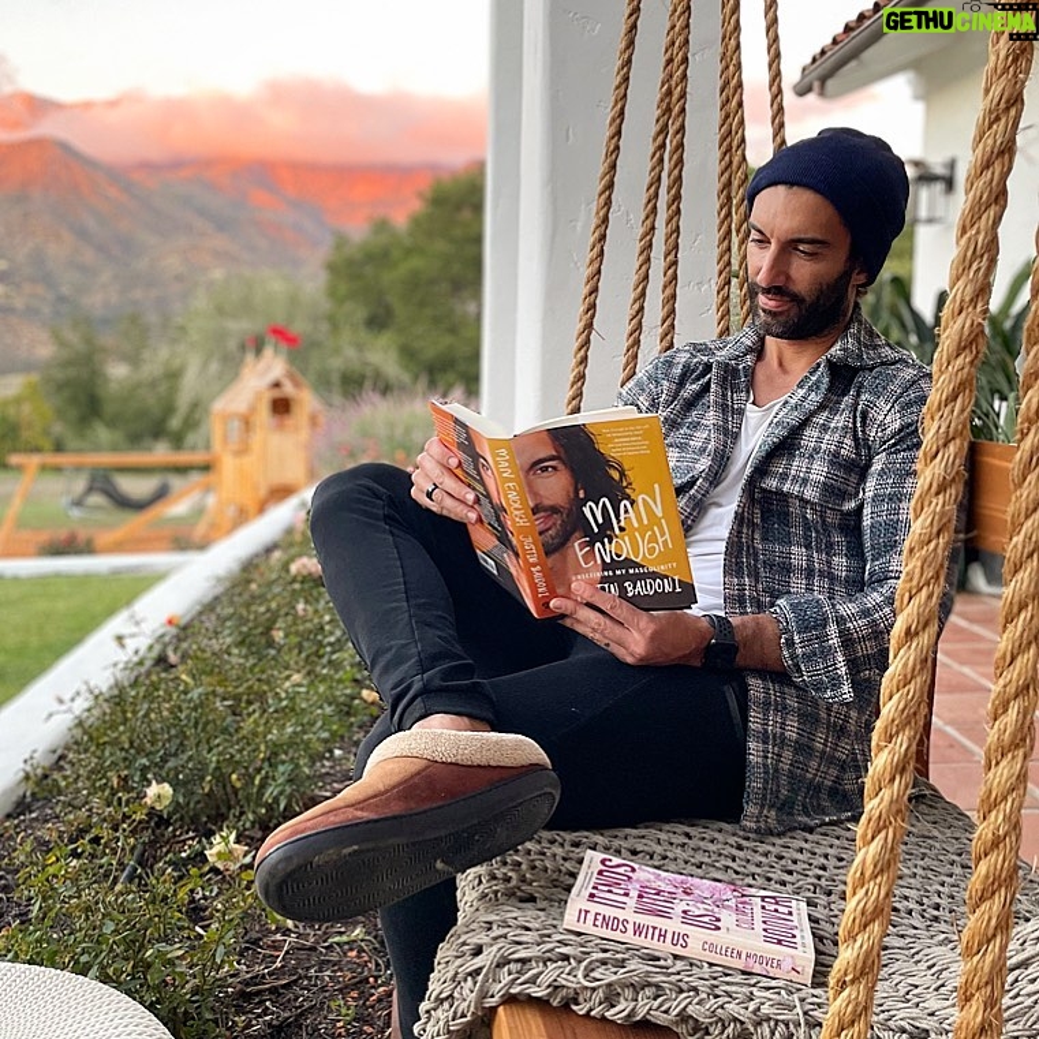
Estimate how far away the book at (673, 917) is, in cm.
122.9
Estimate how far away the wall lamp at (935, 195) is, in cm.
631.6
